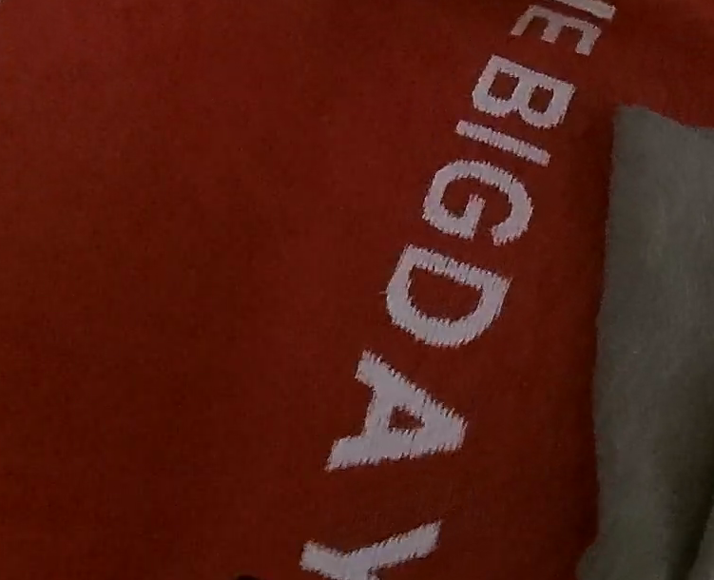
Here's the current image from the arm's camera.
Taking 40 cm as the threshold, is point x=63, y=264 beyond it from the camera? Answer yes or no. no
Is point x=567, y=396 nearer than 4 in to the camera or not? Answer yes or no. no
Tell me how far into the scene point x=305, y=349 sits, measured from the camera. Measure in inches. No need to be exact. 7 in
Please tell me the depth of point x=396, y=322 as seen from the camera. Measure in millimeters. 185 mm
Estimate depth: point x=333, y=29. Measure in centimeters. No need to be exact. 22 cm
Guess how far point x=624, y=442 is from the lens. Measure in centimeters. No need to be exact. 15 cm
